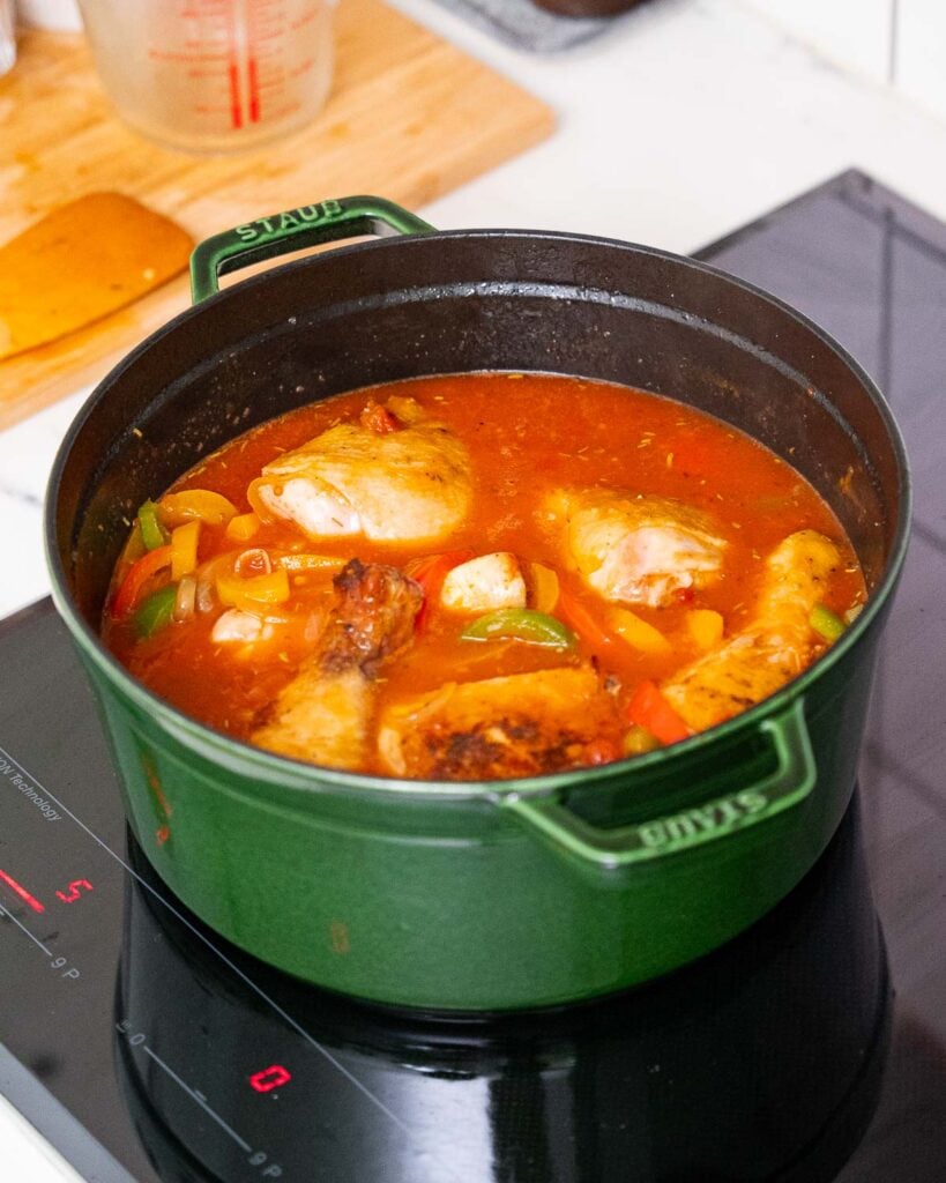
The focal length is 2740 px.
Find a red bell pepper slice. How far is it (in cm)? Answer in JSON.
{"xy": [434, 578], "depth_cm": 93.4}
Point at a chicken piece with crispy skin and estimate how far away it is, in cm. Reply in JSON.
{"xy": [501, 727], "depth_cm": 84.1}
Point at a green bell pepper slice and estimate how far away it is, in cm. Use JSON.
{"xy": [520, 629], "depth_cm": 91.3}
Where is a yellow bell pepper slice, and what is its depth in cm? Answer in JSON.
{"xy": [196, 507], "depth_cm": 97.3}
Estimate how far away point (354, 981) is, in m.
0.83
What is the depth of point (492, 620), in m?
0.91
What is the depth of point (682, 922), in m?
0.82
